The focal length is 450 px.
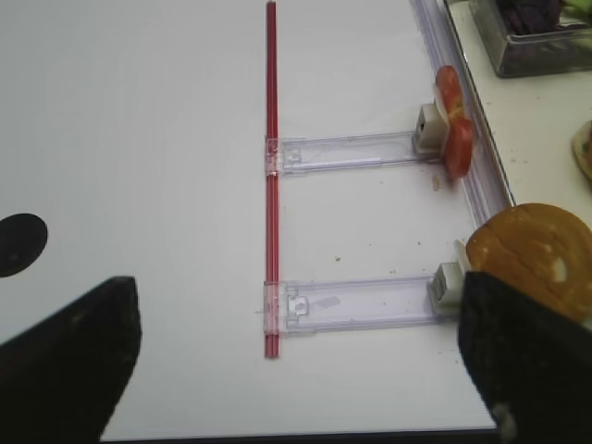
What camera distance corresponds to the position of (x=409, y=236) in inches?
14.05

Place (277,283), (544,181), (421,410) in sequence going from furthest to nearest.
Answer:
1. (544,181)
2. (277,283)
3. (421,410)

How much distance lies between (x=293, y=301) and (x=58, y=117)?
12.18 inches

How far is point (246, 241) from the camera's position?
0.367 meters

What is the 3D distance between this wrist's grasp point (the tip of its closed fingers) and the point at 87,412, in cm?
5.4

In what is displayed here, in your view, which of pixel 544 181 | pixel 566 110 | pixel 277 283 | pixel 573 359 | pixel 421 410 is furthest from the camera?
pixel 566 110

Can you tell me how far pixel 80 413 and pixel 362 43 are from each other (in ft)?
1.485

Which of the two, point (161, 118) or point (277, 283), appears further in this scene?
point (161, 118)

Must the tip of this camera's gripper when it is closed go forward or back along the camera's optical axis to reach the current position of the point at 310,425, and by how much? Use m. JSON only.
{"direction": "forward", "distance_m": 0.173}

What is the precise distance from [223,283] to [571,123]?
1.075 ft

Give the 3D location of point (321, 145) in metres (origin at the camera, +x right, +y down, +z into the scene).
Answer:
(0.022, -0.050, 0.411)

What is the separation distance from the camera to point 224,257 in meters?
0.361

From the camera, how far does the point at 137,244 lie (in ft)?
1.228

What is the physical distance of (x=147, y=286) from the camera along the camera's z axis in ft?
1.161

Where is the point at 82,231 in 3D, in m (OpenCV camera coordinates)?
(-0.181, 0.026, 0.385)

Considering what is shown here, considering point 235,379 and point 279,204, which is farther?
point 279,204

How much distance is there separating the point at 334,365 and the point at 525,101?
0.294 meters

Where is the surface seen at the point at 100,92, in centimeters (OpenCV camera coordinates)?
(-20.4, -11.2, 47.3)

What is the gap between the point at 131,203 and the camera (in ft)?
1.300

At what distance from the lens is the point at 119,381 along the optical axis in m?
0.109

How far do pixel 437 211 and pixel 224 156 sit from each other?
0.632 feet

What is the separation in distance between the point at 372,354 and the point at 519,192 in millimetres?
179

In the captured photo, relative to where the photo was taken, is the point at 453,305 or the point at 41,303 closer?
the point at 453,305

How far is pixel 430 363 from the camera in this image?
1.008 ft

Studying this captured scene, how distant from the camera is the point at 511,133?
400 mm

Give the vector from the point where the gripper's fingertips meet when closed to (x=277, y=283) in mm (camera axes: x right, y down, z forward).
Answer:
(-16, 35, 224)

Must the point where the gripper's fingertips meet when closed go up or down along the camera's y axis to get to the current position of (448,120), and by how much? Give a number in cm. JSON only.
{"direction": "up", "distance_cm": 8.9}
